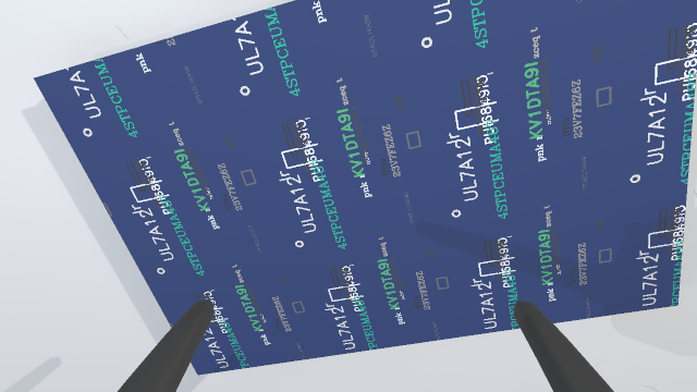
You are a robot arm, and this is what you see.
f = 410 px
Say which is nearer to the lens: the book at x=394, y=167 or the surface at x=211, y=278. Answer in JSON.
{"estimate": "book at x=394, y=167"}
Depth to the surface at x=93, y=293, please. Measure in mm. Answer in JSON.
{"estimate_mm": 235}
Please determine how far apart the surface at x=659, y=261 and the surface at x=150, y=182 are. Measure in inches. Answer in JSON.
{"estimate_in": 9.0}
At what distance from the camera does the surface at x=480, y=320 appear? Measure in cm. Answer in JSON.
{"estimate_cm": 20.3}
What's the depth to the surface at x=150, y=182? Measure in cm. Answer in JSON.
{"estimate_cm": 18.3}
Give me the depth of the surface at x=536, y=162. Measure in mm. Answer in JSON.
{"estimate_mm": 167}
